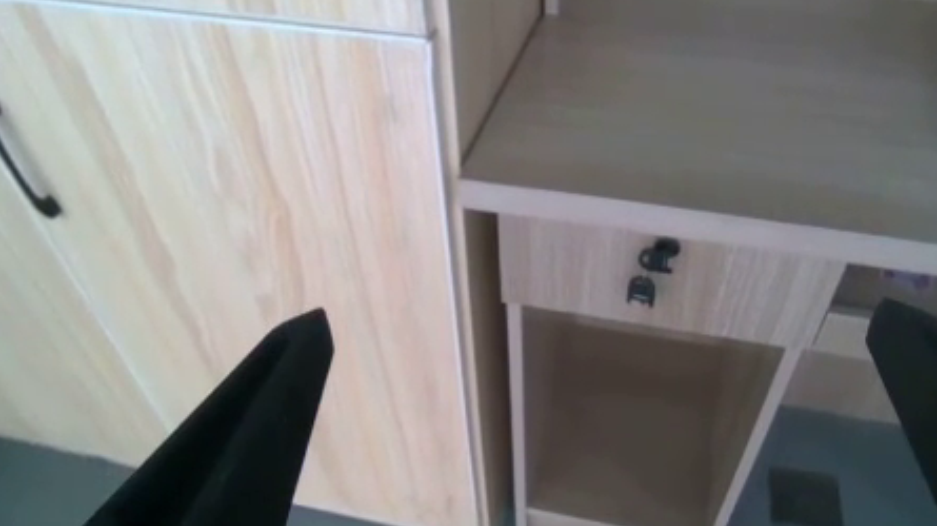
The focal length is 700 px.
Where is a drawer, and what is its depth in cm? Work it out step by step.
Location: (740, 293)
Endpoints: (502, 259), (827, 305)
Size in the image = √((827 − 502)² + (305 − 259)²) = 328 px
True size ≈ 28.2 cm
Distance = focal length × true size / size in the image = 700 × 28.2 / 328 = 60.2 cm
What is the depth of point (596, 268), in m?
0.60
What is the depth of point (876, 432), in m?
1.20
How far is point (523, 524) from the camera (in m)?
1.00
